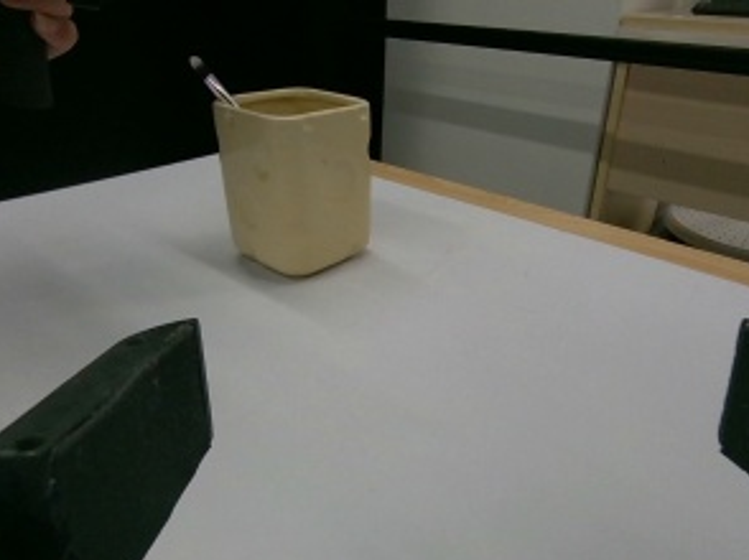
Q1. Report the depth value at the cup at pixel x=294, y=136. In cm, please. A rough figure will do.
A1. around 33 cm

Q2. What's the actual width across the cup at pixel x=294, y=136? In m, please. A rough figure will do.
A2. around 0.10 m

